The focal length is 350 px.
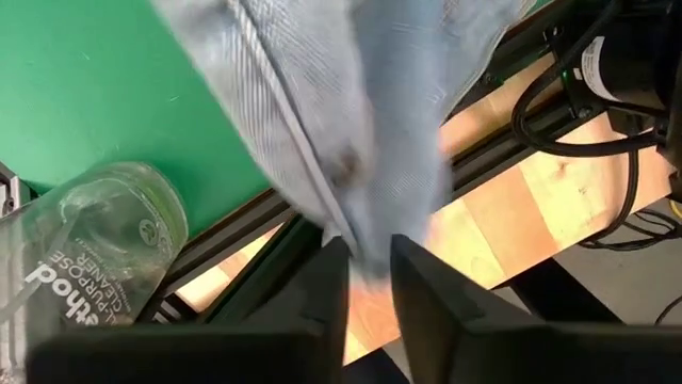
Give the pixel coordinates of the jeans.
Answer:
(367, 251)

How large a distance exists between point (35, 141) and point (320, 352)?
27.2 centimetres

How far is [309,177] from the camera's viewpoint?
117 millimetres

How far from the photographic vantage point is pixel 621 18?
164 mm

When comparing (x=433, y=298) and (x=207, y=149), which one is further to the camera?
(x=207, y=149)

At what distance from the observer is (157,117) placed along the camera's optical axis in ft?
0.739

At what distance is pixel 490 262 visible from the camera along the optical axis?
0.284 m

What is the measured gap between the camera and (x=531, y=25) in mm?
199

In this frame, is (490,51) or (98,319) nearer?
(98,319)

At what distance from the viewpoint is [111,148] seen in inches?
9.13

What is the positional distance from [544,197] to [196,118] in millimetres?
257

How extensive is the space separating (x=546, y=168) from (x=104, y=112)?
306mm

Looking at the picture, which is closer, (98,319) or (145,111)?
(98,319)

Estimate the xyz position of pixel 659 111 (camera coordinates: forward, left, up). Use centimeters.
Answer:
(17.0, -15.9, 4.0)

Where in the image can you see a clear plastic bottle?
(96, 245)

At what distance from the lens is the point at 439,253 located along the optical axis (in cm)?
27.2

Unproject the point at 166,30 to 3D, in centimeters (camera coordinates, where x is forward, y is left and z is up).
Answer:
(20.5, 10.3, 9.7)

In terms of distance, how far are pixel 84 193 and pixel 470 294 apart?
0.671 ft

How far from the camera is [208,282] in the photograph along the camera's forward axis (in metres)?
0.273
